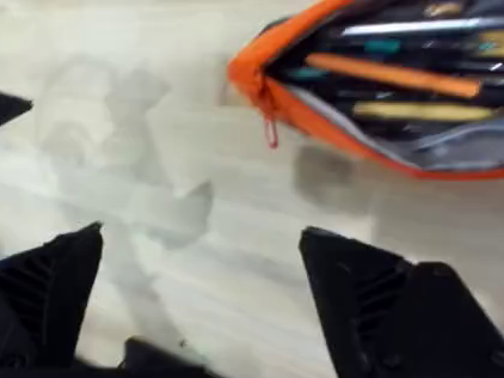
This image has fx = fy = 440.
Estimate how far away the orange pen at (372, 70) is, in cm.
28.1
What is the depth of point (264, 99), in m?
0.295
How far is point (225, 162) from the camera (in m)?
0.426
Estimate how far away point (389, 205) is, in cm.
34.9
